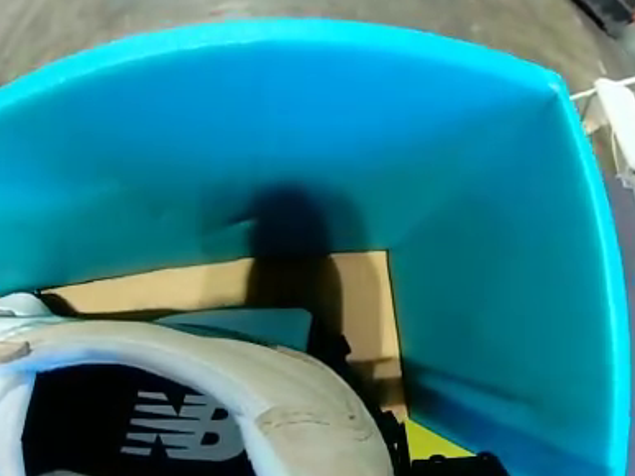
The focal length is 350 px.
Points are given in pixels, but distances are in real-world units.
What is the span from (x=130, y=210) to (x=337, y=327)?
12.0 cm

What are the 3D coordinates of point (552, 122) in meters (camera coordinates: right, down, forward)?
(0.054, -0.031, 0.067)

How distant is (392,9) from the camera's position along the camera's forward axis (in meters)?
1.295

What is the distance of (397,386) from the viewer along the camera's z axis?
0.580ft

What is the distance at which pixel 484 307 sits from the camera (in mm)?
103

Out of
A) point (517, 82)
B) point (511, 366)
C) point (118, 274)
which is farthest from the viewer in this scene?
point (118, 274)

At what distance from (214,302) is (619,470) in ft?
0.595

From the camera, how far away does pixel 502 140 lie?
0.271ft

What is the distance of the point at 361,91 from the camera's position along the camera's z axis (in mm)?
69

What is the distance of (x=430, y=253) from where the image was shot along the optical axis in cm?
14.0

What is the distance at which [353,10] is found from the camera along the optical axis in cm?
125.3

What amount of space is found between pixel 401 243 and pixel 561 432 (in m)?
0.120

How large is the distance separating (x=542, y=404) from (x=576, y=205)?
57 millimetres

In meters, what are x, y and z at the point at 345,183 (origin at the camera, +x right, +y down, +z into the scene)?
(0.009, -0.018, 0.110)

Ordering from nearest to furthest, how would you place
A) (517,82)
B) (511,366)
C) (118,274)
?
(517,82)
(511,366)
(118,274)

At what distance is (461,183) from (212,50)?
0.289 ft

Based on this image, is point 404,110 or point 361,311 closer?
point 404,110

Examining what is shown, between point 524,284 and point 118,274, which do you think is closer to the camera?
point 524,284

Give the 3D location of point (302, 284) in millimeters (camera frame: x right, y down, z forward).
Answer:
(-8, 24, 181)

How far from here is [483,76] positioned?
0.064m

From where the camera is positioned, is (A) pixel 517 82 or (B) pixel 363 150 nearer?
(A) pixel 517 82

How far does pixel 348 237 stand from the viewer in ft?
0.538

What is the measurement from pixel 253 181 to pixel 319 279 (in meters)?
0.093
